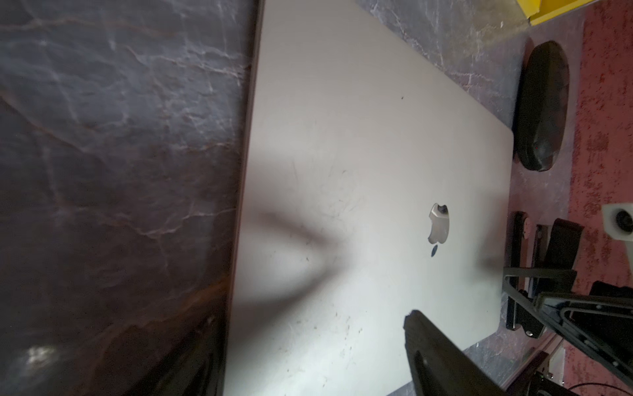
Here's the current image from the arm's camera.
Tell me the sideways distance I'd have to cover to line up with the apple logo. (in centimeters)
From here, 9.4 cm to the right.

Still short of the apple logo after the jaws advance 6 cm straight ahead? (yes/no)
yes

